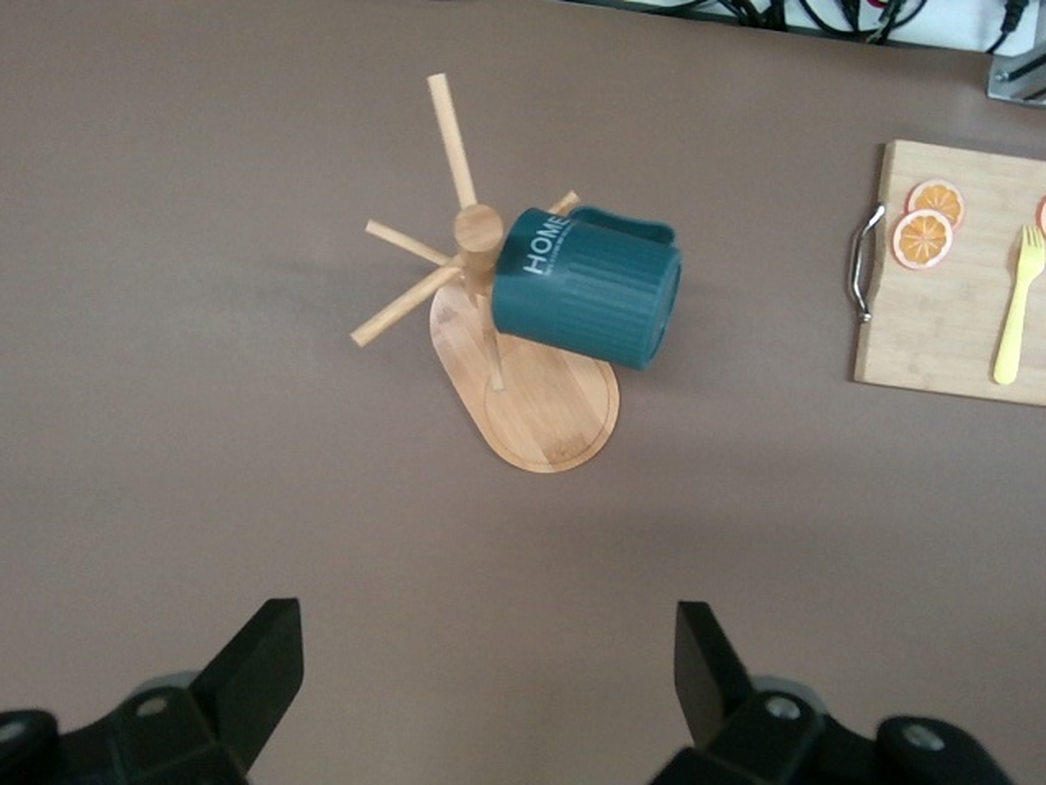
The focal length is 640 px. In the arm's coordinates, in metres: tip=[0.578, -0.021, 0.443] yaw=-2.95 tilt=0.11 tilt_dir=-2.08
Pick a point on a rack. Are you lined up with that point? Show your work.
Rack: pixel (540, 401)
Going straight down, the gripper lands at: (485, 463)
Gap right in the image ≈ 0.052 m
Gap up in the image ≈ 0.059 m
Image right, in the arm's axes = (cos(yaw), sin(yaw)) = (cos(-2.95), sin(-2.95)) = (-0.982, -0.190)
Image up, in the arm's axes = (-sin(yaw), cos(yaw)) = (0.190, -0.982)
Move = gap right * image right + gap up * image up = 0.052 * (-0.982, -0.190) + 0.059 * (0.190, -0.982) = (-0.040, -0.068) m
Target = tip + move = (0.578, -0.021) + (-0.040, -0.068) = (0.538, -0.089) m
Length of the move = sqrt((-0.040)^2 + (-0.068)^2) = 0.079 m
Lined up (within 0.02 m)? 0.079 >= 0.02, so no
